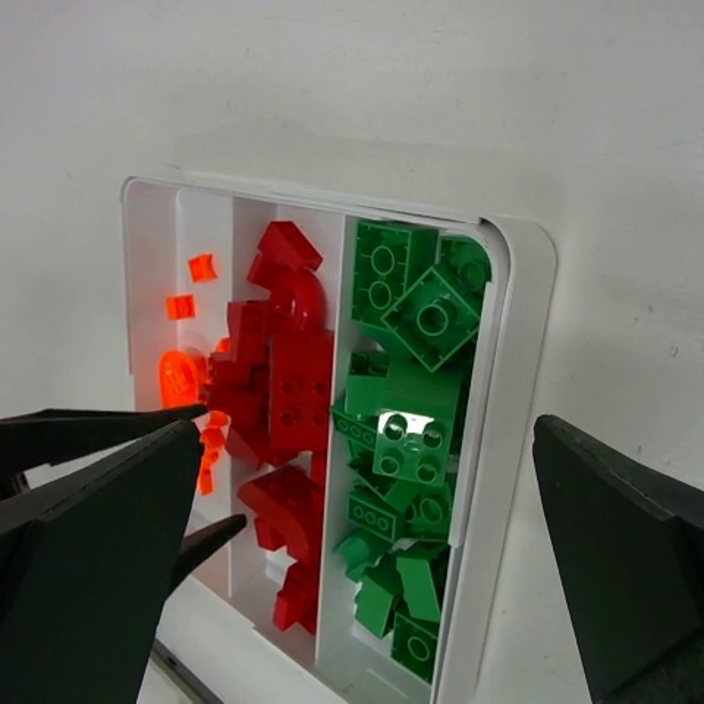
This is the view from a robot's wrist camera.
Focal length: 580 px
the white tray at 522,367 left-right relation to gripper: Right
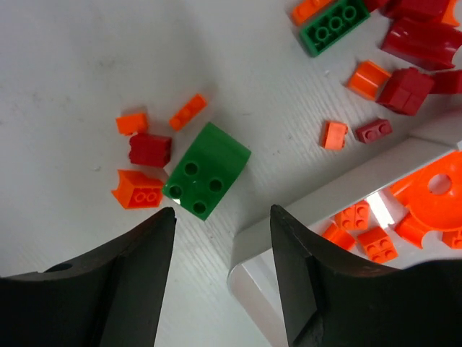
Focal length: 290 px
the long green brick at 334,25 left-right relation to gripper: Right
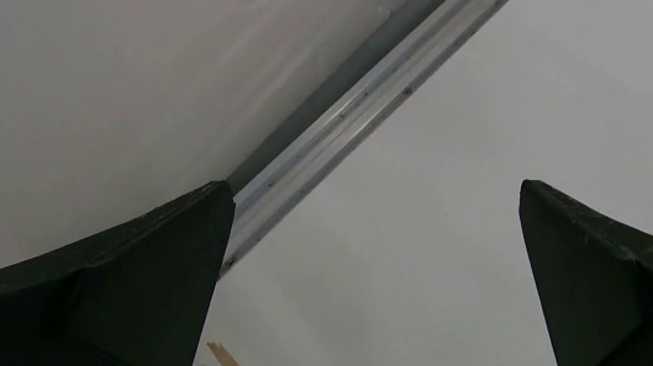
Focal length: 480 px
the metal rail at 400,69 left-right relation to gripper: Right
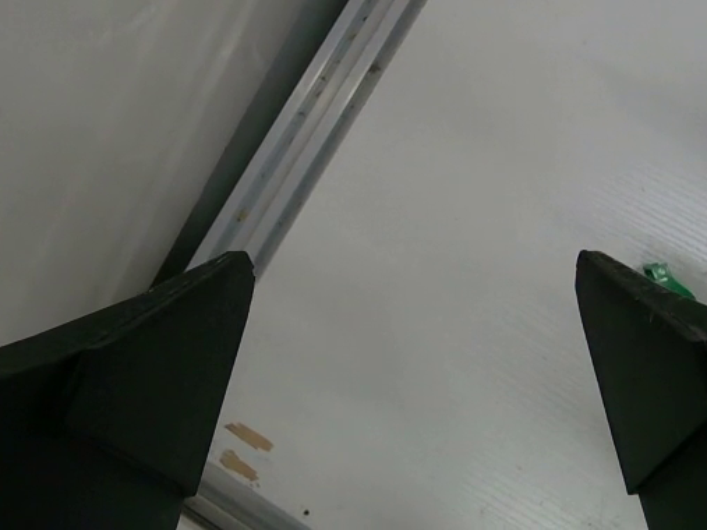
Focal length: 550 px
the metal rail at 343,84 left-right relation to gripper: Left
